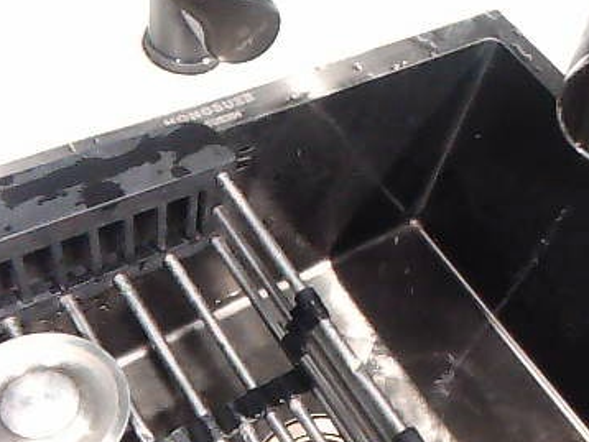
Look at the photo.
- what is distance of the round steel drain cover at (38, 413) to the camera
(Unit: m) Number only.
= 0.385
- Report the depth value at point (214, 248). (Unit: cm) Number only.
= 49.2
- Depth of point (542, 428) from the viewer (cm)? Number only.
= 58.1
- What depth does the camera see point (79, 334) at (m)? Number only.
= 0.433
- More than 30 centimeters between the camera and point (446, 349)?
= Yep.
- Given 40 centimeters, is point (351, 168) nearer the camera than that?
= Nope.
